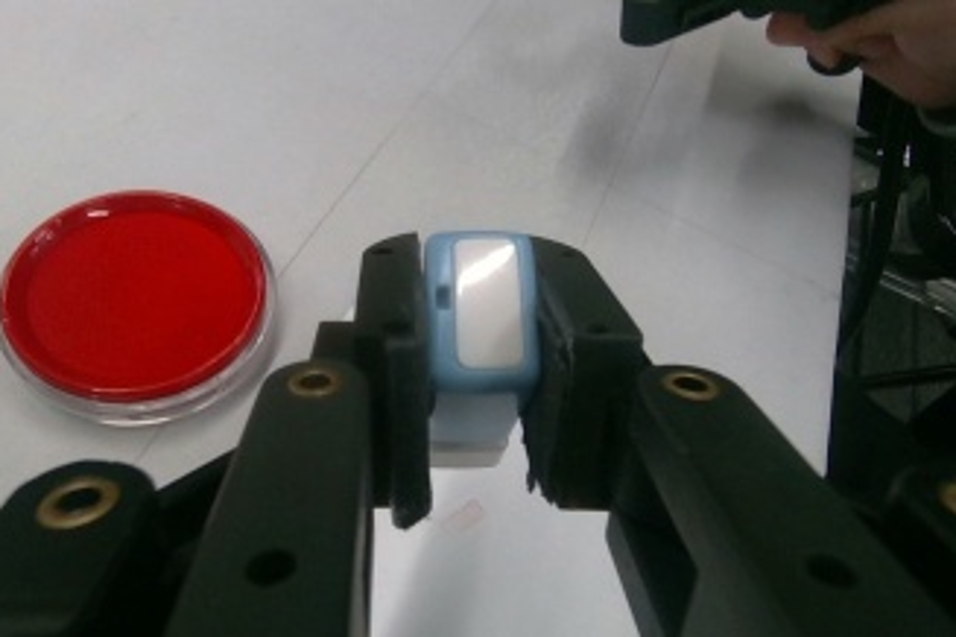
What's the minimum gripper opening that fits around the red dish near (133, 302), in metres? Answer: Roughly 0.073 m
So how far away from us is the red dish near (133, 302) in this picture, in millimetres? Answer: Roughly 189 mm
